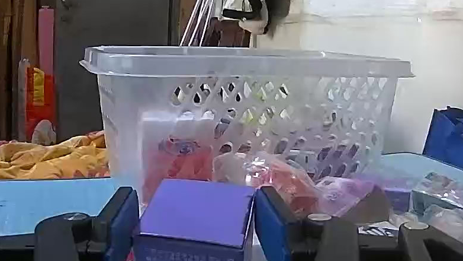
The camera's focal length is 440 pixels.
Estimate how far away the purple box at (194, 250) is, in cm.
12.9
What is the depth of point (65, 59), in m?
2.676
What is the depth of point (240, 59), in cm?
30.9
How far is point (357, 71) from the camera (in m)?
0.339
